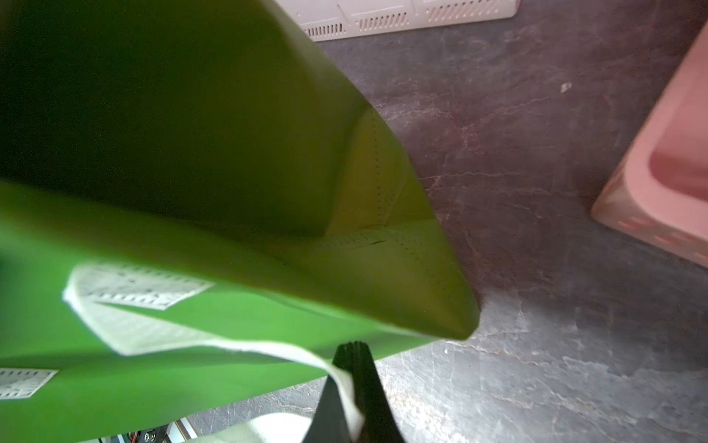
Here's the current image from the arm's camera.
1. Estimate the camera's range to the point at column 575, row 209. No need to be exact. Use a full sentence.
The camera is separated from the point at column 575, row 209 by 16 centimetres.
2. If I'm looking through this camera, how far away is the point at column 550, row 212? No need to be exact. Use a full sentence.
The scene depth at the point at column 550, row 212 is 17 centimetres.
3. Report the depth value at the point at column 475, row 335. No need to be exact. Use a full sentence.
From the viewpoint of this photo, the point at column 475, row 335 is 18 centimetres away.
